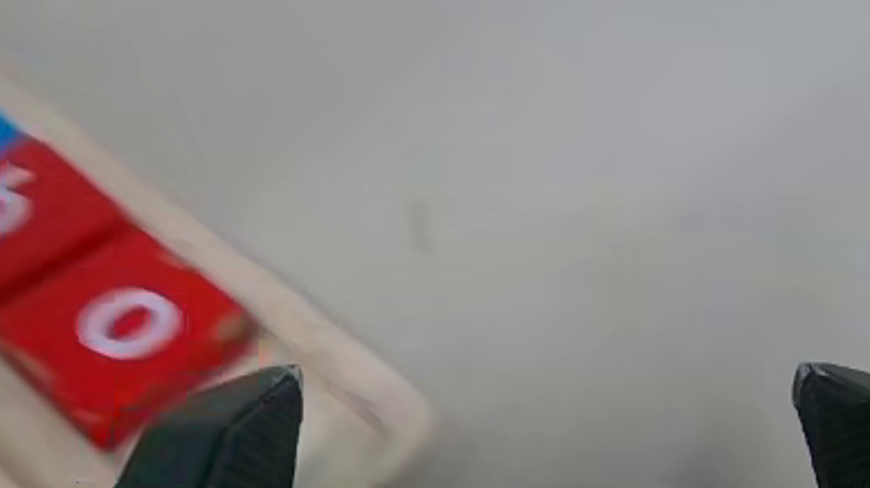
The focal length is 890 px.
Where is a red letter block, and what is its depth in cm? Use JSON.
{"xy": [127, 327], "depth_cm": 14.5}
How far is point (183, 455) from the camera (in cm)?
7.5
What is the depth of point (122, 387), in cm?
13.8
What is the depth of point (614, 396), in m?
0.149
